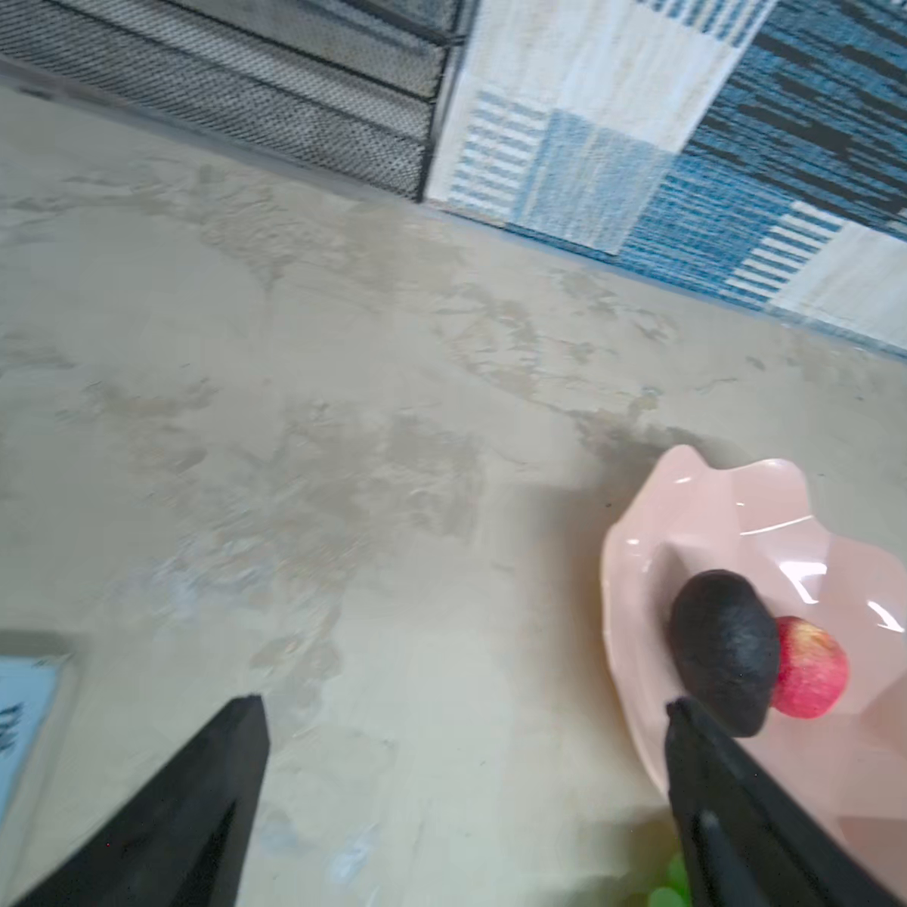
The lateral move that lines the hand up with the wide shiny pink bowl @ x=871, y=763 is 10 in to the right.
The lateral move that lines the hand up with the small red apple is 8 in to the right.
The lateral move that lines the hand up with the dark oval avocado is 6 in to the right.
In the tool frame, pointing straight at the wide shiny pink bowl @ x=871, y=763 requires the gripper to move down.
